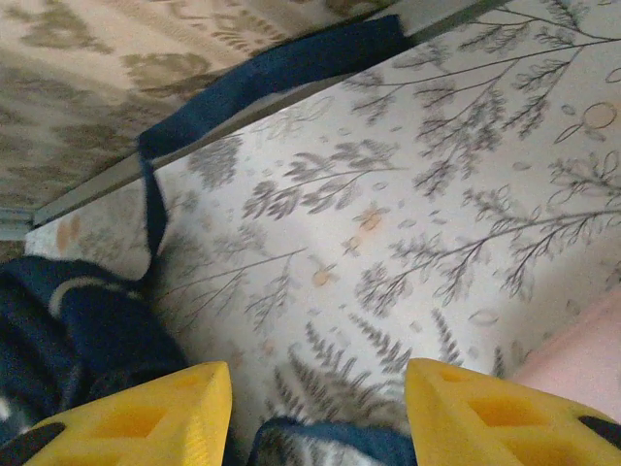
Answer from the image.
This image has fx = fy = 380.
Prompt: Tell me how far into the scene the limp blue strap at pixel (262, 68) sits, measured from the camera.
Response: ~9.5in.

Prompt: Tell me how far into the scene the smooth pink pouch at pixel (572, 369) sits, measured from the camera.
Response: ~5.1in.

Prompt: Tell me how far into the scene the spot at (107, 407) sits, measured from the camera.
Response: ~2.7in.

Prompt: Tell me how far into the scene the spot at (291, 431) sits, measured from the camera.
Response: ~8.1in.

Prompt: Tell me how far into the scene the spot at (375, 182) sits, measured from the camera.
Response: ~7.2in.

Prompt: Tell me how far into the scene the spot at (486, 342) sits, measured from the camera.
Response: ~5.9in.

